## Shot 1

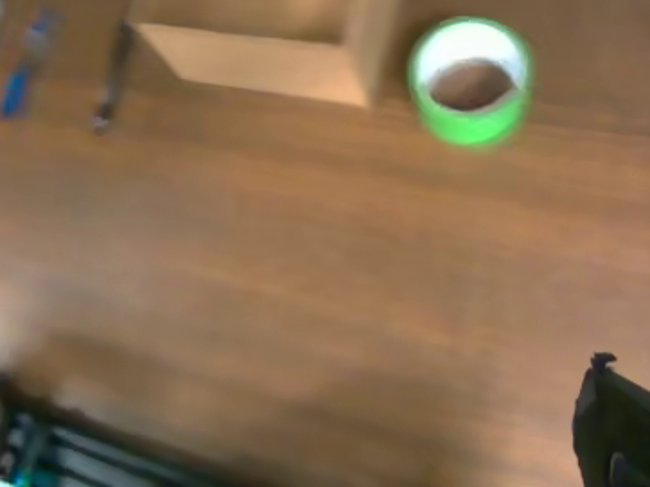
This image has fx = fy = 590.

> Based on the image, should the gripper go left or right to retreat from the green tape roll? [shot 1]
Left
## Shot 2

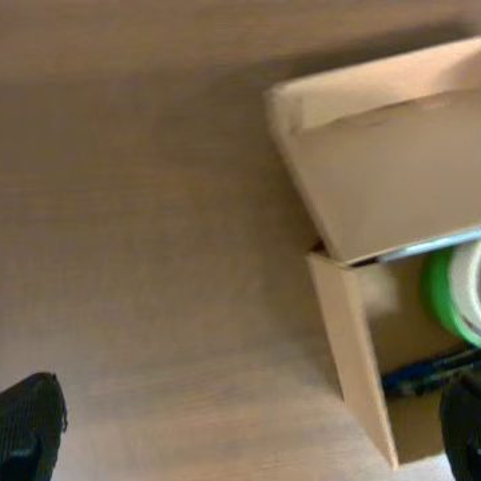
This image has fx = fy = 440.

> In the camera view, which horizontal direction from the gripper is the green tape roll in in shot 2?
Right
